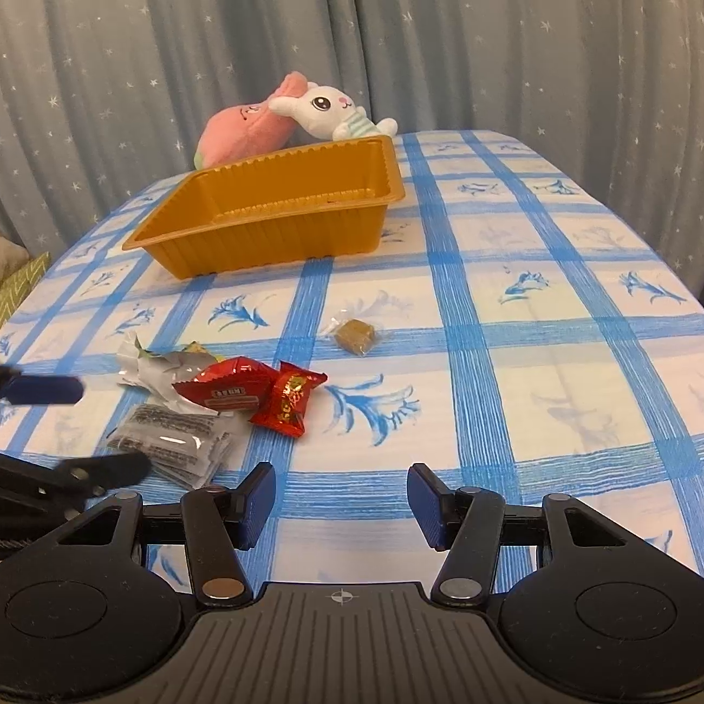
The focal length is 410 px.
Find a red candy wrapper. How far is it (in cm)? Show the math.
Position in the image: (283, 411)
Edges: (275, 430), (301, 369)
Size in the image = sqrt((301 - 275)^2 + (430 - 369)^2) = 66 px
Real size: about 3.8 cm
Distance from the camera = focal length * real size / size in the image = 410 * 3.8 / 66 = 23.6 cm
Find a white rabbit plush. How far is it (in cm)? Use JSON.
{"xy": [322, 111], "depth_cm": 50.3}
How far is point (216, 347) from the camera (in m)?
0.296
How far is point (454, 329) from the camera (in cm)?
26.6
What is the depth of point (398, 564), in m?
0.162
